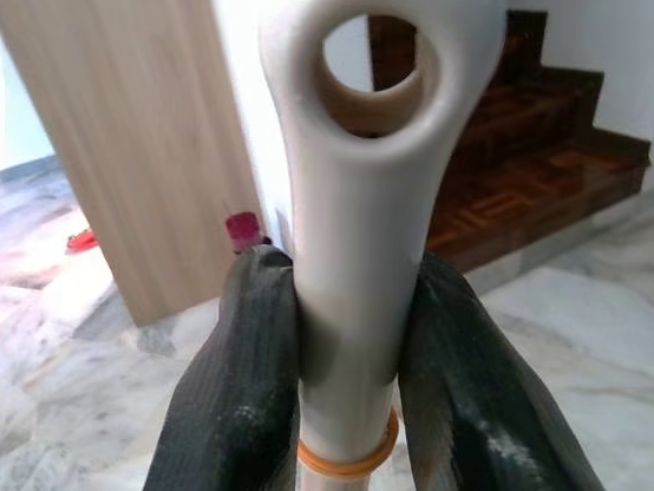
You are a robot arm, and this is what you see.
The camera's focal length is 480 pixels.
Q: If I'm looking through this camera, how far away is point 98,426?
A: 101.7 centimeters
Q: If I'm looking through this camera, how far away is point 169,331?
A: 125.1 centimeters
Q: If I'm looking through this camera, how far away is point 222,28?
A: 100.6 centimeters
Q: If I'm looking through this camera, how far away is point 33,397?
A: 111.8 centimeters
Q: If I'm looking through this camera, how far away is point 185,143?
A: 111.6 centimeters
